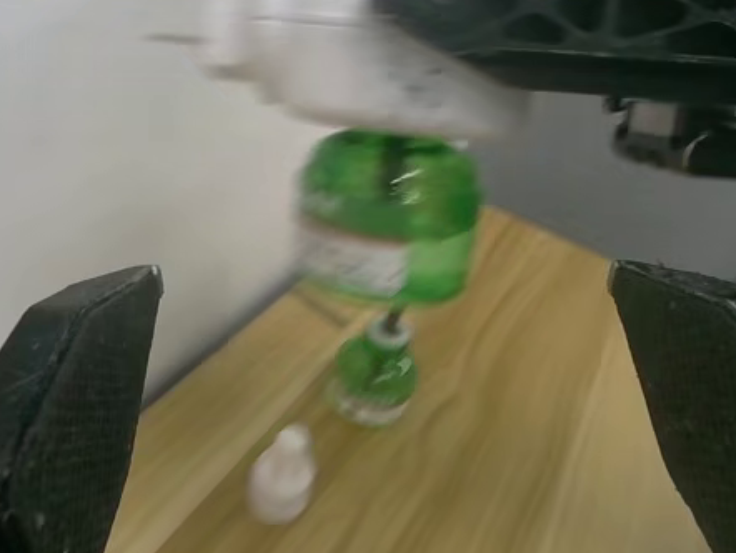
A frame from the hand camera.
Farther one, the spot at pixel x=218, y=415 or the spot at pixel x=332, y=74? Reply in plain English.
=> The spot at pixel x=218, y=415 is farther.
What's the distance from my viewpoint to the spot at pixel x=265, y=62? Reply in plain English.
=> It's about 116 millimetres away.
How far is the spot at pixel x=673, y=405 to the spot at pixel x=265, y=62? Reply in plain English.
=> 84 millimetres or so.
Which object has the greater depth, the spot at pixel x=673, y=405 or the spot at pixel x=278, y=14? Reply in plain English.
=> My answer is the spot at pixel x=278, y=14.
